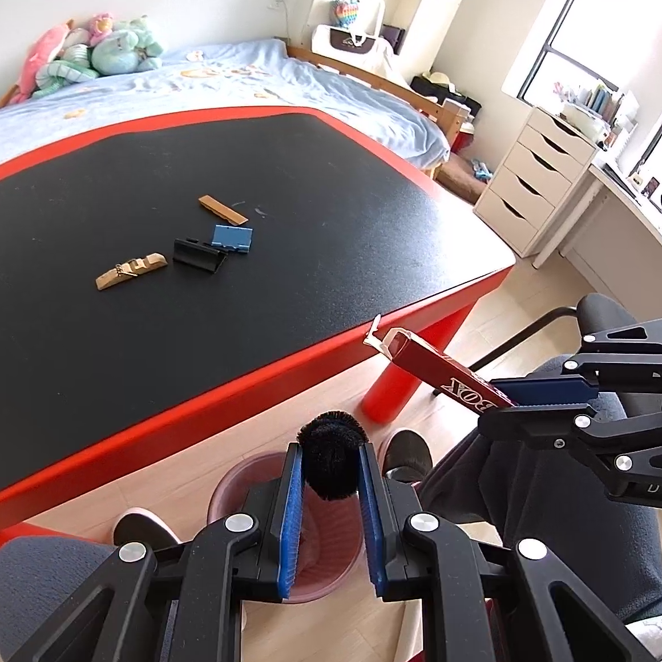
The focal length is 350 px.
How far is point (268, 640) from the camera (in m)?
0.472
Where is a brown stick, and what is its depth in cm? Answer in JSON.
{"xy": [221, 209], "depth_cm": 29.3}
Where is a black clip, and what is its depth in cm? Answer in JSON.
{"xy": [197, 255], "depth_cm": 24.7}
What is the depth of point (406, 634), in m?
0.511
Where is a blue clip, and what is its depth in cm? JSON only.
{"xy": [232, 239], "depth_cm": 26.8}
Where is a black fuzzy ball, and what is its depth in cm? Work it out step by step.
Pixel: (329, 455)
Opposite edges: (328, 411), (342, 499)
Apparent span = √((342 − 328)² + (499 − 411)²) = 89 px
True span ≈ 3.2 cm
Depth = focal length × true span ÷ apparent span = 350 × 3.2 ÷ 89 = 12.6 cm
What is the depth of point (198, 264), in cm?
24.9
